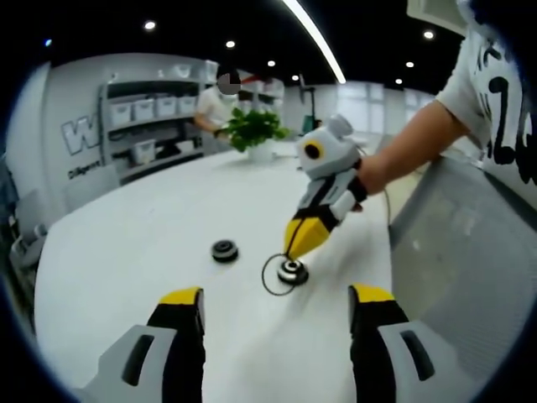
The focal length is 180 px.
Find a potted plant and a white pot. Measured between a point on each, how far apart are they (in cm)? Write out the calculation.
Potted plant: pixel (252, 130), depth ≈ 82.6 cm
White pot: pixel (260, 154), depth ≈ 91.0 cm
Gap across the image ≈ 11.0 cm
Depth gap = 91.0 - 82.6 = 8.4 cm
Straight-line distance = √(gap across the image² + depth gap²) = √(11.0² + 8.4²) = 13.8 cm
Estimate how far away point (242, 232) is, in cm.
33.7
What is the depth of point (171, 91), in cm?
191.0
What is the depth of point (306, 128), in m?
2.020
